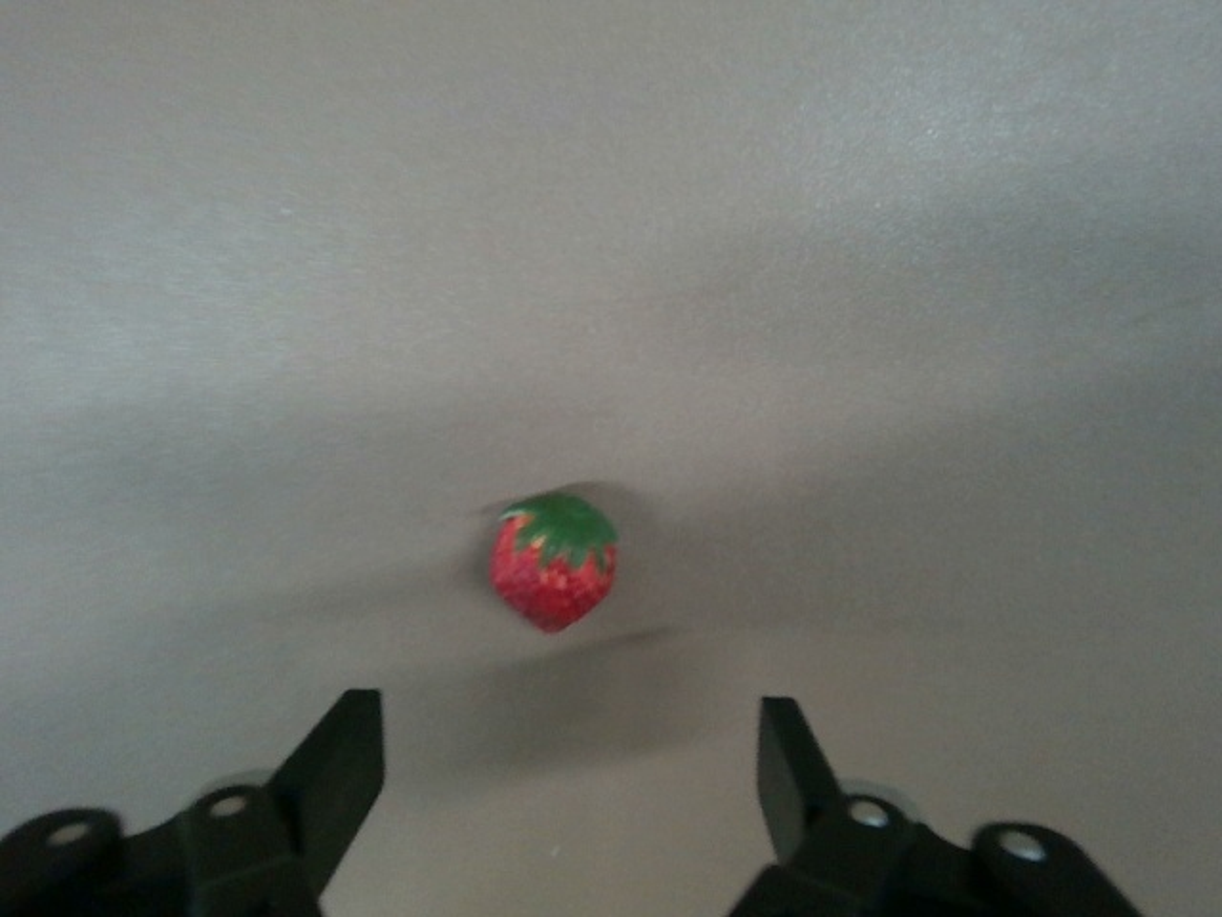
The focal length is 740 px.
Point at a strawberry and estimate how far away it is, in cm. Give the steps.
Location: (554, 553)
Endpoints: (506, 602), (598, 510)
Apparent span = sqrt((598 - 506)^2 + (602 - 510)^2) = 130 px
True span ≈ 3.1 cm
Distance from the camera = focal length * true span / apparent span = 740 * 3.1 / 130 = 17.6 cm
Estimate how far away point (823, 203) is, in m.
0.176
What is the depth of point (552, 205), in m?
0.176
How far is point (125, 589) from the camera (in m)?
0.200
